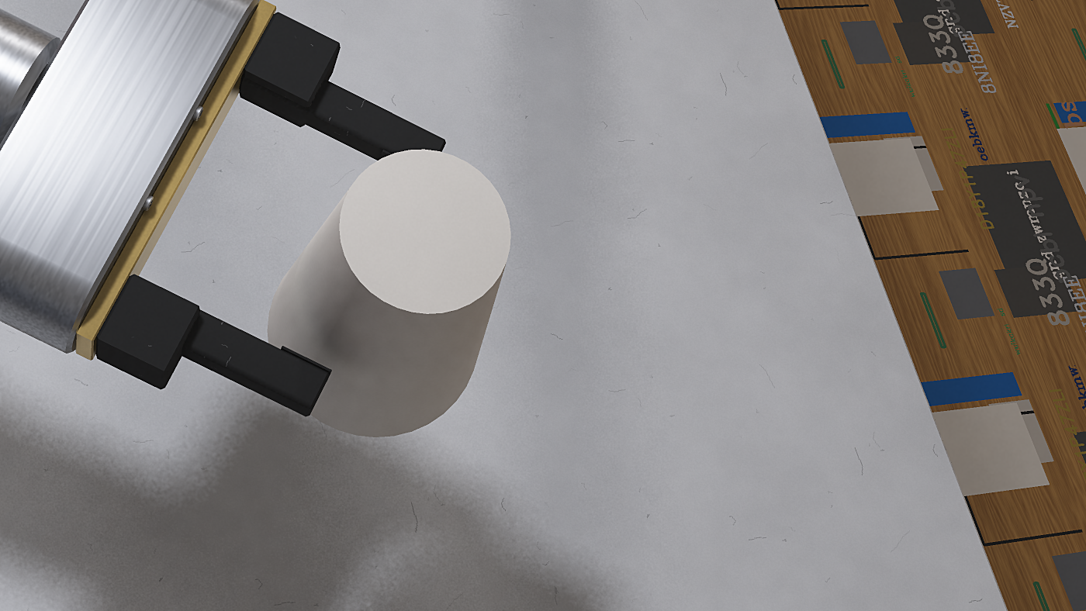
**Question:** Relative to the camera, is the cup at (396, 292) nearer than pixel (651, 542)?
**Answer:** yes

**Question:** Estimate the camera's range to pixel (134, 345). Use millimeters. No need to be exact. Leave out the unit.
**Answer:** 651

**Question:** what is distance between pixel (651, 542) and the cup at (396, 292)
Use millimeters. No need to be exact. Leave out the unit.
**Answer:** 331

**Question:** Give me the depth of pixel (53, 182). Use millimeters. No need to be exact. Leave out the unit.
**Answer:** 653

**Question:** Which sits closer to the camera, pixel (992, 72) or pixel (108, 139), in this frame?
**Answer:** pixel (108, 139)

